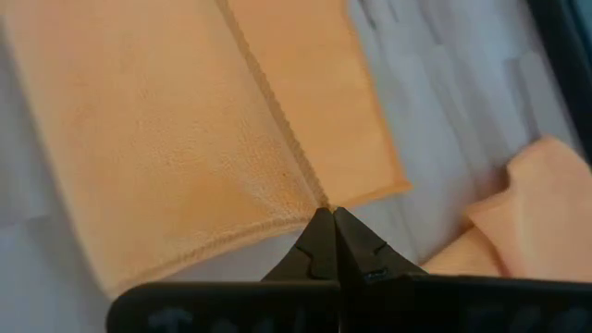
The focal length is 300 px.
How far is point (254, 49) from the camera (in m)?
0.179
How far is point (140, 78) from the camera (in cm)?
16.1
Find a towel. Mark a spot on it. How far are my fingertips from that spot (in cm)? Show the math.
Where the fingertips would meet: at (326, 220), depth ≈ 10.9 cm
Towel: at (191, 178), depth ≈ 16.1 cm
Forward = object depth - fingertip depth = 16.1 - 10.9 = 5.2 cm
Right of the fingertips ≈ -6.7 cm
Down from the fingertips ≈ -1.3 cm
Straight-line distance = sqrt(forward^2 + right^2 + down^2) = sqrt(5.2^2 + (-6.7)^2 + (-1.3)^2) = 8.6 cm
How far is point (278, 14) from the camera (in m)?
0.187
